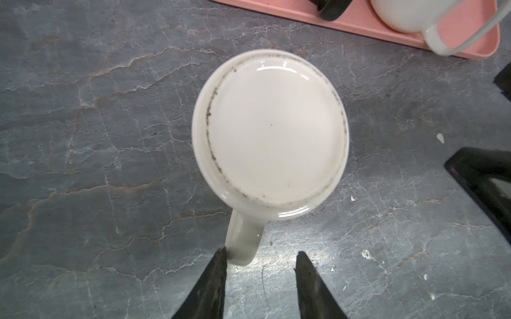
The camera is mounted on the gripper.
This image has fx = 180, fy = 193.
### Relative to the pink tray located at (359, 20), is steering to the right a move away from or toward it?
toward

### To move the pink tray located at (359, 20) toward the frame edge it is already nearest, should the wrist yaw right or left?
left

